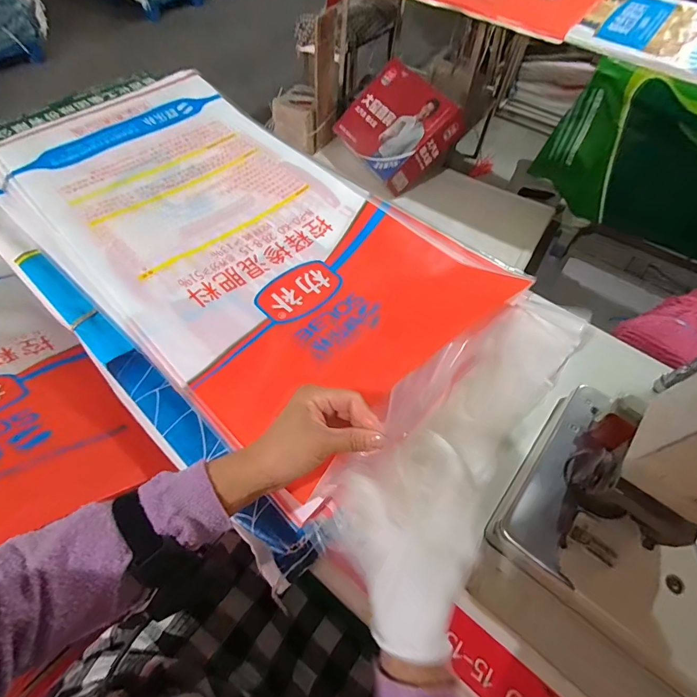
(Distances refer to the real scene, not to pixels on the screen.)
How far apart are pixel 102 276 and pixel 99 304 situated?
0.146 feet

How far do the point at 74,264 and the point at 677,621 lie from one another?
84.7 centimetres

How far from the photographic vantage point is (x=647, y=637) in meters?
0.38

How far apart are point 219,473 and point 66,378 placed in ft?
1.40

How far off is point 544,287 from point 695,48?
0.76 m

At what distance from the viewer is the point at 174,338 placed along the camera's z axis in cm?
53.0

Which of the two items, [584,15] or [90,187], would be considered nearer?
[90,187]

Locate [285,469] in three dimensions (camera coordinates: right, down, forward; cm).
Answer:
(-5.4, 10.2, 32.6)

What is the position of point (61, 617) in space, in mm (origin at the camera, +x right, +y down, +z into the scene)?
(-200, 187, 266)

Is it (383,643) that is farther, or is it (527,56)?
(527,56)

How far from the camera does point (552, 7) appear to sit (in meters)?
1.24

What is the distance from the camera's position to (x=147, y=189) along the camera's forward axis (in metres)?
0.68

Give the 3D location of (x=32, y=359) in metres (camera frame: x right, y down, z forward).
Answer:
(-0.506, 0.018, 0.615)

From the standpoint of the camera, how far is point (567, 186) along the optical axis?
152.8cm

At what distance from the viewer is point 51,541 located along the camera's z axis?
27.2 cm

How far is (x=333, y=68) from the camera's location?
144.2cm

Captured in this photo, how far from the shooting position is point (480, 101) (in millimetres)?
1565

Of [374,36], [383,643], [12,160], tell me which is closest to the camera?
[383,643]

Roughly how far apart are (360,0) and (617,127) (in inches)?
44.76

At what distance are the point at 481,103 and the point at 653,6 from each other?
53.0 cm

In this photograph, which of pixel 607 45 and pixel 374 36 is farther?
pixel 374 36

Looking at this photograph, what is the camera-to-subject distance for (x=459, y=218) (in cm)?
157.1

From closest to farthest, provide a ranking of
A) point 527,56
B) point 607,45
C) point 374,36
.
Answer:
point 607,45
point 374,36
point 527,56
